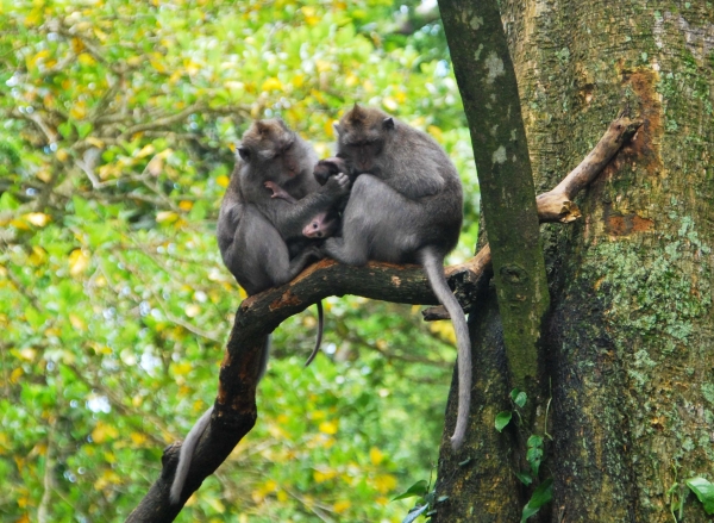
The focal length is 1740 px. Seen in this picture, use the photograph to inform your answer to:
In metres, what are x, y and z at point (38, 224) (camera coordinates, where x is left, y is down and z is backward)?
(2.12, -0.25, -11.55)

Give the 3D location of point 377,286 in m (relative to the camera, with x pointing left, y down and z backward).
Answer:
(-0.09, 0.10, -7.12)

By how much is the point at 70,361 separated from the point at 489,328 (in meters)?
4.73

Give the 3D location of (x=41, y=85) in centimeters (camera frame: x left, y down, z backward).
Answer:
(240, -134, -1321)

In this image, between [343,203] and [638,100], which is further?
[343,203]

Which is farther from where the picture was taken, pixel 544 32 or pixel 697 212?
pixel 544 32

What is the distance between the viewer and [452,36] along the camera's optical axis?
17.7 ft

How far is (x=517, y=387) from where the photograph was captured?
21.0 ft

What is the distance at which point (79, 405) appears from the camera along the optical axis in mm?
11742

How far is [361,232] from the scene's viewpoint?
26.5 ft

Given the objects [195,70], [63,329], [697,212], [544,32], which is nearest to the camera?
[697,212]

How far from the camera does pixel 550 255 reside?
22.9 ft

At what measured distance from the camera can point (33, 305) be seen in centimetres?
1153

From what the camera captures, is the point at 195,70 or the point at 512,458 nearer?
the point at 512,458

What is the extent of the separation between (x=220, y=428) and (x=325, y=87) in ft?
19.4

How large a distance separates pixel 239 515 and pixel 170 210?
2.69 m

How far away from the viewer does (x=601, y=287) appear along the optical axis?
6215 millimetres

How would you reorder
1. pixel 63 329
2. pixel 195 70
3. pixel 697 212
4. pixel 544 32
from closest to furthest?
pixel 697 212, pixel 544 32, pixel 63 329, pixel 195 70

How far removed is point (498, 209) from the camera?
19.6 feet

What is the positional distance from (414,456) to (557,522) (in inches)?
659

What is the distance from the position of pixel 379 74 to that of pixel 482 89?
794cm

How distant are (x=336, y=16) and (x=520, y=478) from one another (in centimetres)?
817

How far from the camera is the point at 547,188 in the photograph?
7387mm
